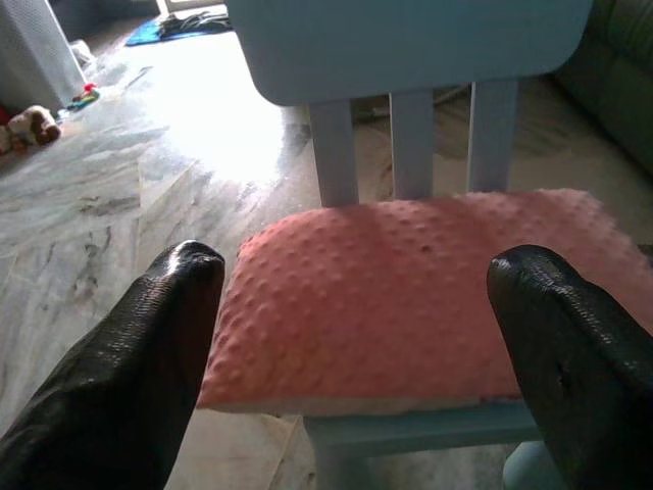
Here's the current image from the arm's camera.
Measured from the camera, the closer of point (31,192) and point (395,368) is point (395,368).
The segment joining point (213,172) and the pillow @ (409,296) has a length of 95.1 cm.
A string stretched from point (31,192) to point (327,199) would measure 113.8 cm.
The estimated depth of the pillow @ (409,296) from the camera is 36.6 cm.
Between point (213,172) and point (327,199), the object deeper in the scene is point (213,172).
